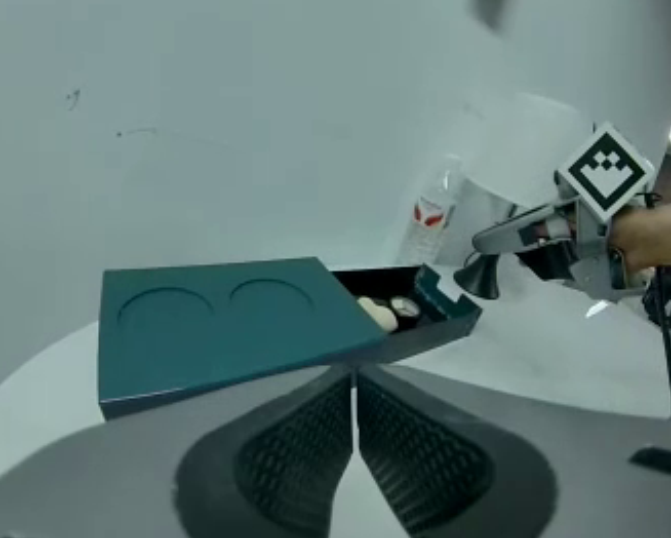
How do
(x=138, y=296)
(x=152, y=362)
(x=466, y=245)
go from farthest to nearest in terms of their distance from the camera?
(x=466, y=245) → (x=138, y=296) → (x=152, y=362)

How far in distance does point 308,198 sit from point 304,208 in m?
0.017

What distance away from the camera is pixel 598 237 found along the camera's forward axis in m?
0.227

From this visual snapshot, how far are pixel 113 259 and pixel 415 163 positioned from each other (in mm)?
472

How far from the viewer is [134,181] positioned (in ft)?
1.072

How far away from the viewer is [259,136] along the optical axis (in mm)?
361

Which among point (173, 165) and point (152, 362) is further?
point (173, 165)

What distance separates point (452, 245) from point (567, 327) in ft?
0.938

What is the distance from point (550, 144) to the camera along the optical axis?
374 millimetres

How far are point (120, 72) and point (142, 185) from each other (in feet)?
0.438

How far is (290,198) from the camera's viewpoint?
427mm

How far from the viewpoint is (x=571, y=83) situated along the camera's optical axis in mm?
545

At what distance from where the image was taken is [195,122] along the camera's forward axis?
1.054 ft

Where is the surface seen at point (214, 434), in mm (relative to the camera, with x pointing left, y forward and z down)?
(29, 71, 41)

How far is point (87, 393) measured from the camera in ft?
0.744

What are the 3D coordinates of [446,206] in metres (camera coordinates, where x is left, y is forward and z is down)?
(-0.181, 0.478, -0.099)

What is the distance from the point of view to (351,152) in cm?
42.6

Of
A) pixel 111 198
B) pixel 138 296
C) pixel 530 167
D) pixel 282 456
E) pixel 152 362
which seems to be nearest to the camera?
pixel 282 456

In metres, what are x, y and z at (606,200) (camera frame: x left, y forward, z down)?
(-0.235, 0.210, -0.051)

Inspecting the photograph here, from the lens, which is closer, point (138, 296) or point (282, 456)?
point (282, 456)

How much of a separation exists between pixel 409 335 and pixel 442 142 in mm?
335

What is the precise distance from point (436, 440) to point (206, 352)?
0.198 meters

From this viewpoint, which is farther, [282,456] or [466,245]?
[466,245]
